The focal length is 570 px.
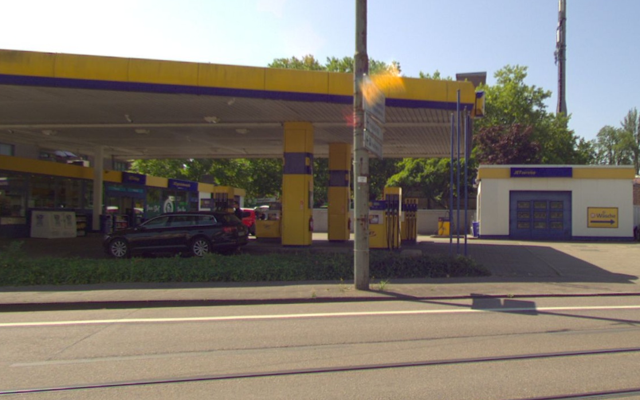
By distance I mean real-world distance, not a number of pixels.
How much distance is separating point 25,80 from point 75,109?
13.5 ft

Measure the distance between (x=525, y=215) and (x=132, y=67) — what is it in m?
32.3

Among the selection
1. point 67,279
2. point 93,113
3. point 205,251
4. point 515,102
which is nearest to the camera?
point 67,279

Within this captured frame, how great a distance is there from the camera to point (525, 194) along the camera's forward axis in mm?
33798

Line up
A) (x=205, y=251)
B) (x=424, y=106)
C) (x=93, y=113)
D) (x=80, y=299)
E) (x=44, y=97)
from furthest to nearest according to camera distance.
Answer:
1. (x=93, y=113)
2. (x=44, y=97)
3. (x=424, y=106)
4. (x=205, y=251)
5. (x=80, y=299)

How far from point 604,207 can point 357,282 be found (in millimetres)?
25714

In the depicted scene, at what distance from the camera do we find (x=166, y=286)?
1281 cm

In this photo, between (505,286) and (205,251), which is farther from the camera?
(205,251)

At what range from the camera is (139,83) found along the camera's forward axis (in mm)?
16407

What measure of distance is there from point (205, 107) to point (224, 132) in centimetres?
509

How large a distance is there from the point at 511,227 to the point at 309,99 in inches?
848

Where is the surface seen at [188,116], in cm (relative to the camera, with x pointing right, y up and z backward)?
(-450, 285, -2092)

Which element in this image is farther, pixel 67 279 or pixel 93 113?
pixel 93 113

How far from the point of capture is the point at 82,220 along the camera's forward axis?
101ft

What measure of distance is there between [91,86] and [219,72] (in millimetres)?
3331

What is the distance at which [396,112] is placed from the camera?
1877 cm

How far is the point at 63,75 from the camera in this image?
16.2 m

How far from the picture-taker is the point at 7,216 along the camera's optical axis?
28.3 meters

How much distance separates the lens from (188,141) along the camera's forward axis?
91.5ft

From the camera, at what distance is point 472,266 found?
14411 mm

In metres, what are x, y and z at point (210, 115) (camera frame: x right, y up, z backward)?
(-3.69, 2.85, -20.53)

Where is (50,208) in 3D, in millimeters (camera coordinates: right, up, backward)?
(-12911, -409, -30058)
